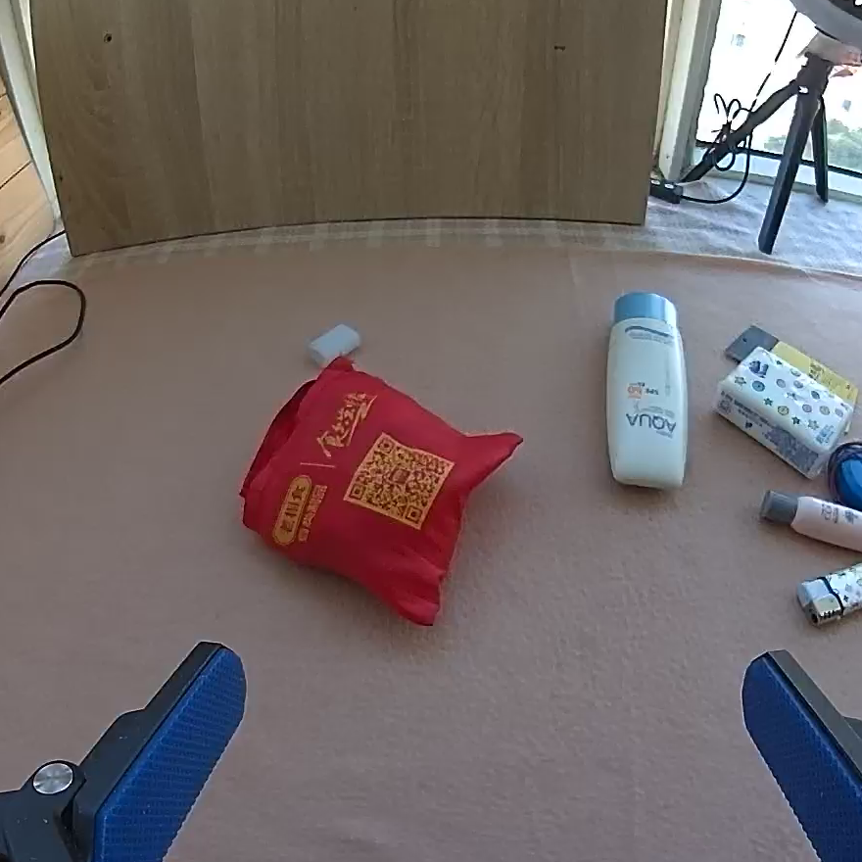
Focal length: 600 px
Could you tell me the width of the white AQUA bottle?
approx. 0.046 meters
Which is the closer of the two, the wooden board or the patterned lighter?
the patterned lighter
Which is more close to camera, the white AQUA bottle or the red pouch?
the red pouch
